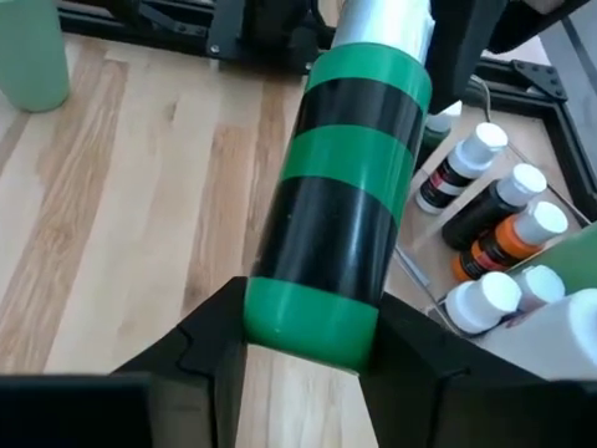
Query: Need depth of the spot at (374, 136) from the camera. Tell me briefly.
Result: 9.1 cm.
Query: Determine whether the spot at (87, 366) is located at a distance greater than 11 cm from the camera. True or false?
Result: True.
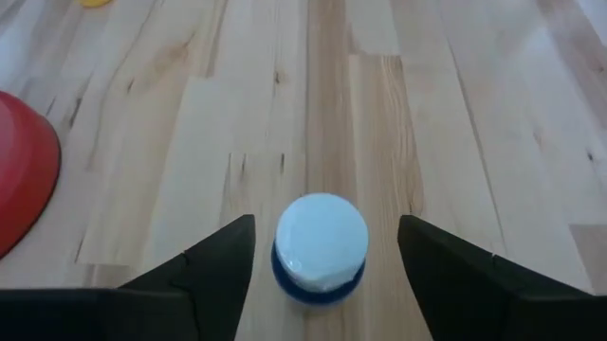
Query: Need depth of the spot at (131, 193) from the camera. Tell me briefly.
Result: 20.2 cm.
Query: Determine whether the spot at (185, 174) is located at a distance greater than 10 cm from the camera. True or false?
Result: True.
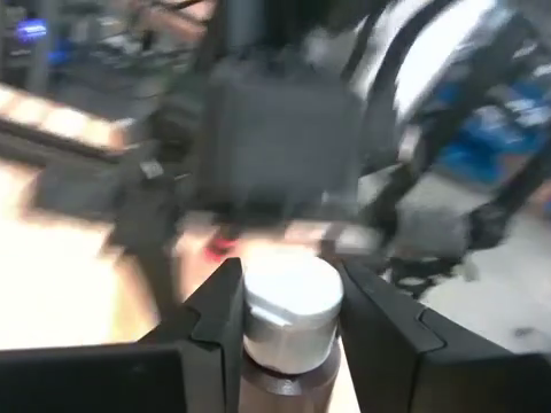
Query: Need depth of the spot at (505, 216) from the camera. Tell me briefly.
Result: 72.5 cm.
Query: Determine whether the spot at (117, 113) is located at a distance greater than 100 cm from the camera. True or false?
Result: True.
